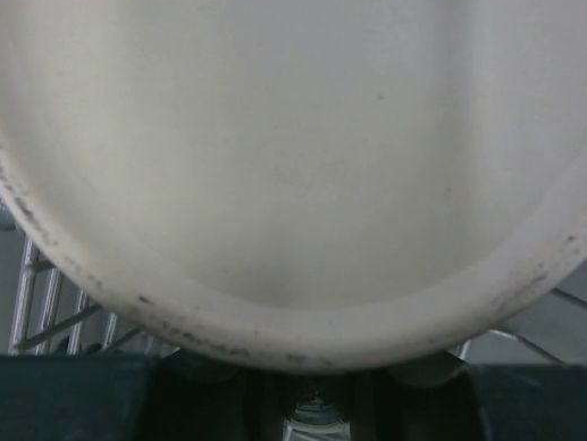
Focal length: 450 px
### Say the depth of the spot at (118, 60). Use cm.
7.7 cm

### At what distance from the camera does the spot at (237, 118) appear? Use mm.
76 mm

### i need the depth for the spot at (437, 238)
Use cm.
6.9 cm

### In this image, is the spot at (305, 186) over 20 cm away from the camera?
No

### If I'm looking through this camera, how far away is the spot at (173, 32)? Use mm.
78 mm

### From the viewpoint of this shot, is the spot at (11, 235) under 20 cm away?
No

